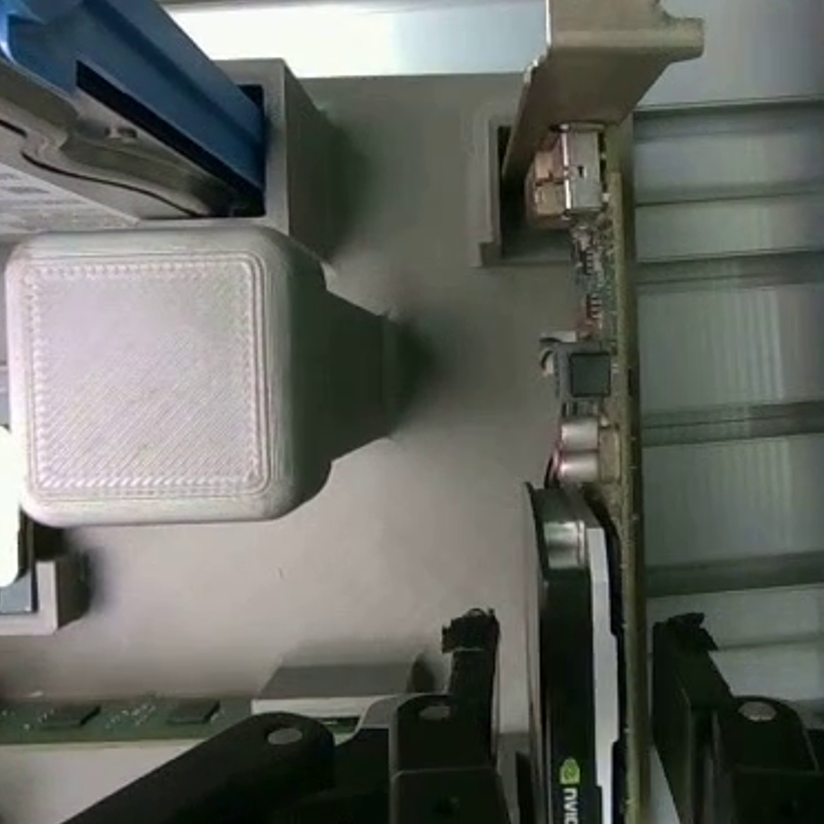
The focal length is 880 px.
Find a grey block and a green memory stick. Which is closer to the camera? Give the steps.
Grey block: at (152, 380), depth ≈ 8.2 cm
Green memory stick: at (18, 720), depth ≈ 20.6 cm
Depths: 8.2 < 20.6
Answer: grey block
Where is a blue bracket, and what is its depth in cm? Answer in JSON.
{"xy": [154, 41], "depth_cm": 12.8}
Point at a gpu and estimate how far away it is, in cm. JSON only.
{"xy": [587, 505], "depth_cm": 15.3}
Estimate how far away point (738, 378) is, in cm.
22.8
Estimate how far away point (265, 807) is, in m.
0.091
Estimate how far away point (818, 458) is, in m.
0.228
